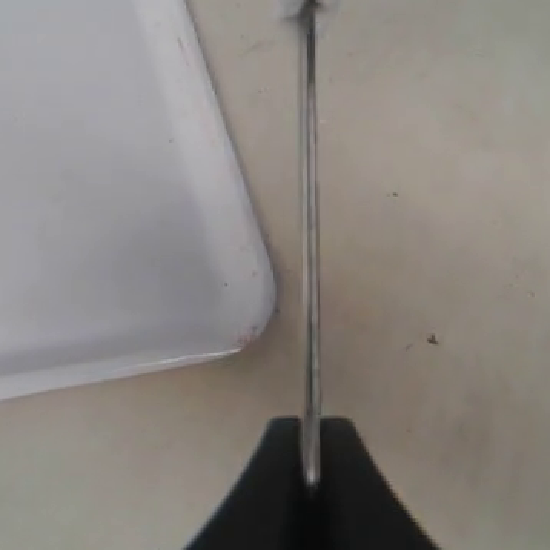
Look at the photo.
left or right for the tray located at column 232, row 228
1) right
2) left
2
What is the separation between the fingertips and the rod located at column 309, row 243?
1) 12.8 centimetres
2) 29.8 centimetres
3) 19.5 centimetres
3
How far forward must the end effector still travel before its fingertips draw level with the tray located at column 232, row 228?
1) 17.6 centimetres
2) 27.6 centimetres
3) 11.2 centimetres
1
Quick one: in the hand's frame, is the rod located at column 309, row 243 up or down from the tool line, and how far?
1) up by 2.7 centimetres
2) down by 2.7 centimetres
2
